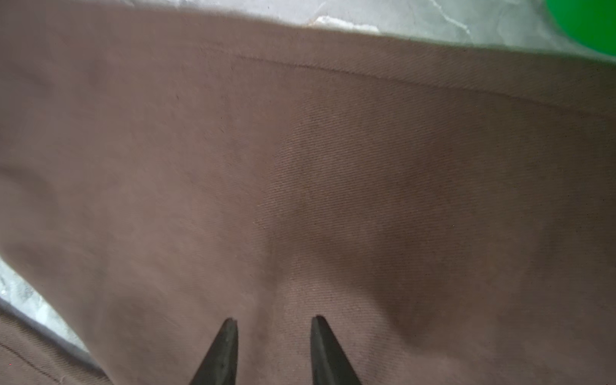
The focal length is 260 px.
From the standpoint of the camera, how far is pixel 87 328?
0.506 feet

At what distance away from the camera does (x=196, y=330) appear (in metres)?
0.145

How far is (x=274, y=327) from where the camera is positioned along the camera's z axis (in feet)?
0.457

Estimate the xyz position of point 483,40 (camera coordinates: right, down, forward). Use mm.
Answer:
(79, -66, 130)

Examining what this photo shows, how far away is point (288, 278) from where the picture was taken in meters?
0.139

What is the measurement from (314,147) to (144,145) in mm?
108

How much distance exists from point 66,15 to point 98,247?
159 mm

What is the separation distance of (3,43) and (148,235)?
0.197m

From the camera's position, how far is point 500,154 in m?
0.128

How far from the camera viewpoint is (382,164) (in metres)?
0.134

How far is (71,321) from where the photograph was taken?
0.156 metres

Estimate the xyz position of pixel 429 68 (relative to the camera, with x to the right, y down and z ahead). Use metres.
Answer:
(0.057, -0.056, 0.131)

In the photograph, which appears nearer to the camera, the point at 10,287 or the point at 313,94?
the point at 313,94

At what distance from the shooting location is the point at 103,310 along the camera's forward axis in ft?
0.500

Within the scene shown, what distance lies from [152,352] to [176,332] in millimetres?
22

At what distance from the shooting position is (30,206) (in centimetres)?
16.1

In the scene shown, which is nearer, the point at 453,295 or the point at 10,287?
the point at 453,295

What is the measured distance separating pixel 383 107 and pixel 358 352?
115 millimetres

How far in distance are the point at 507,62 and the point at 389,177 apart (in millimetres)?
68

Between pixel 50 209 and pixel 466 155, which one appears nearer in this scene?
pixel 466 155

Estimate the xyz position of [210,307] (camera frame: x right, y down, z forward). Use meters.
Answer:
(-0.058, 0.063, 0.144)
